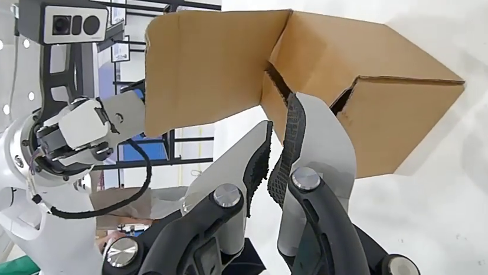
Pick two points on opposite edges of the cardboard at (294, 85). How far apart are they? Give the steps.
Real span: about 18.3 cm
Endpoints: (146, 55), (442, 115)
Span in the image = sqrt((442 - 146)^2 + (115 - 55)^2) = 302 px
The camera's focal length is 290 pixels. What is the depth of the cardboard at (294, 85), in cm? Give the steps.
Distance from the camera = focal length * real span / span in the image = 290 * 18.3 / 302 = 17.6 cm
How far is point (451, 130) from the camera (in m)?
0.171
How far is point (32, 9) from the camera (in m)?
0.210
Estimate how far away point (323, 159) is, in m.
0.094
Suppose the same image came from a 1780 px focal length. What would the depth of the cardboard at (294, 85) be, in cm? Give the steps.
Distance from the camera = focal length * real span / span in the image = 1780 * 18.3 / 302 = 107.9 cm
